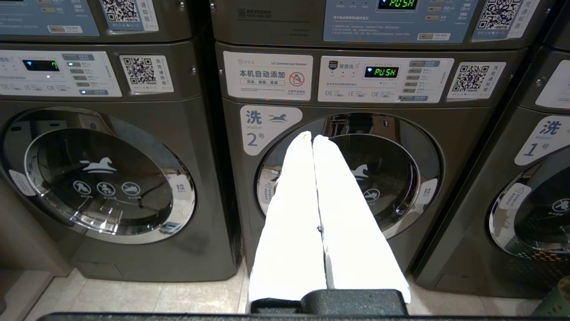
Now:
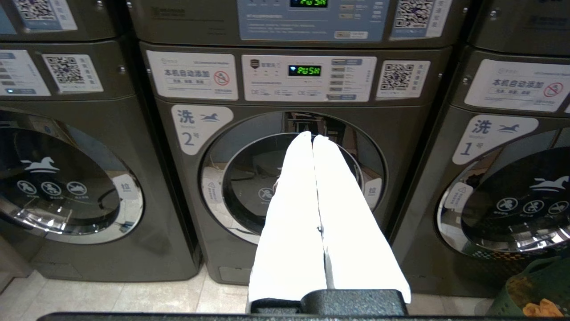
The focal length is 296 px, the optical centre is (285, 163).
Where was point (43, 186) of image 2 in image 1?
[99, 186]
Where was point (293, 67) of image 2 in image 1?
[370, 69]
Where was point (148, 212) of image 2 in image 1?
[198, 213]
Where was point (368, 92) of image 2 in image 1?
[440, 93]
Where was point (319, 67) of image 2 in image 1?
[396, 69]
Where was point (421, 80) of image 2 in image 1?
[494, 81]
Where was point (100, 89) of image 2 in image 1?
[171, 89]
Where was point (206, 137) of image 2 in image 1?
[271, 138]
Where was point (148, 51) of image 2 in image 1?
[224, 52]
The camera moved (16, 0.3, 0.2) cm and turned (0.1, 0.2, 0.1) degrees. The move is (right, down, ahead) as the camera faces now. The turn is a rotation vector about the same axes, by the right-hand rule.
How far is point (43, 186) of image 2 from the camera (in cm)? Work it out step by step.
In image 1: (99, 186)
Lens distortion: small
Corrected for the turn = (99, 186) rotated by (-0.1, -0.2, -0.1) degrees = (98, 187)
Shift in x = 98 - 43 = 55 px
Pixels from centre = 98 - 285 = -187 px
Depth = (focal length · move right - pixels from centre · move ahead) / shift = (296 · 16 - (-187) · 0.2) / 55 = (4736 - (-37.4)) / 55 = 4773.4 / 55 = 86.8 cm
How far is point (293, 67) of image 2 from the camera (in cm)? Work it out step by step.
In image 1: (370, 69)
Lens distortion: small
Corrected for the turn = (370, 69) rotated by (-0.1, -0.2, -0.1) degrees = (369, 70)
Shift in x = 369 - 293 = 76 px
Pixels from centre = 369 - 285 = 84 px
Depth = (focal length · move right - pixels from centre · move ahead) / shift = (296 · 16 - 84 · 0.2) / 76 = (4736 - 16.8) / 76 = 4719.2 / 76 = 62.1 cm
